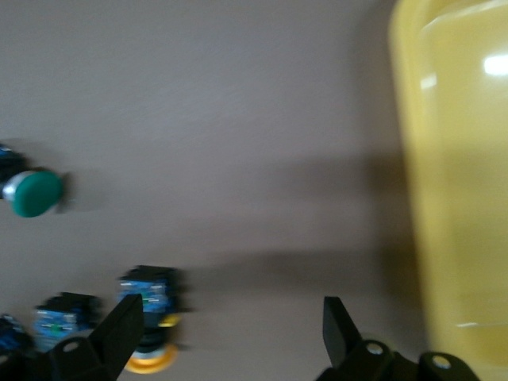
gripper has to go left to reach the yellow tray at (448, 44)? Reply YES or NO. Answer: NO
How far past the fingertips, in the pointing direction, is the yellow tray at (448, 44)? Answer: Roughly 4.4 centimetres ahead of the tips.
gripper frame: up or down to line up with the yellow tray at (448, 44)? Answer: The gripper should go up.
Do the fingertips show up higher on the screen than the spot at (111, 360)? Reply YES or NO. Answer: YES.
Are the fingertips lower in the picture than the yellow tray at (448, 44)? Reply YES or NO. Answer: YES.
